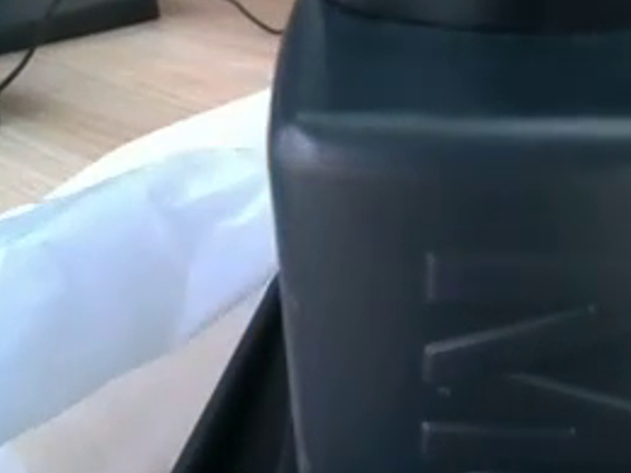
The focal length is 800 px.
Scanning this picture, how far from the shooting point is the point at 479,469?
59mm

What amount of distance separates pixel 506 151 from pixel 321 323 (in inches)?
0.68

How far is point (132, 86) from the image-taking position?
324 mm

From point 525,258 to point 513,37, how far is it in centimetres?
1.7

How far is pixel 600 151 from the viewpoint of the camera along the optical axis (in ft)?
0.156

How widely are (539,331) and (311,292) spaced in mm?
16

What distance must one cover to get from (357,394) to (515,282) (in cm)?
1.5

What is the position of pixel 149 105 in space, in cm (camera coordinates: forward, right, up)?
(30.5, -6.0, 4.8)

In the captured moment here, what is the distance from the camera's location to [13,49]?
379 mm

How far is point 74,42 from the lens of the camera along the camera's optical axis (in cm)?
37.4

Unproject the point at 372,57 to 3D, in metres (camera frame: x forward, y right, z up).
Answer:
(0.055, 0.004, 0.012)

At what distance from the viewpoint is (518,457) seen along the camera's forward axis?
0.058 metres

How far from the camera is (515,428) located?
5.7 cm

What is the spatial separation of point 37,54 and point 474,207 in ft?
1.151

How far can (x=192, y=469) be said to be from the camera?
0.081m

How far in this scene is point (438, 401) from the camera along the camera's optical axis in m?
0.057

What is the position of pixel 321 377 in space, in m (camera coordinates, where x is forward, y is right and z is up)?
(0.057, 0.001, -0.010)
